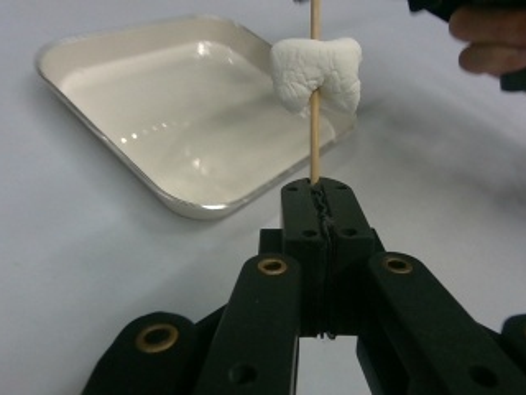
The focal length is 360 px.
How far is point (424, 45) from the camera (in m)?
0.402
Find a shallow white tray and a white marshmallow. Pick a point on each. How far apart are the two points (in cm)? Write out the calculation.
Shallow white tray: at (165, 83), depth ≈ 23.5 cm
White marshmallow: at (314, 63), depth ≈ 11.3 cm
Gap in the image plane ≈ 9.3 cm
Depth gap = 23.5 - 11.3 = 12.2 cm
Distance = √(gap in the image plane² + depth gap²) = √(9.3² + 12.2²) = 15.3 cm
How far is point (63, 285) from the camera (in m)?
0.140
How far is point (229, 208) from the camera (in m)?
0.167
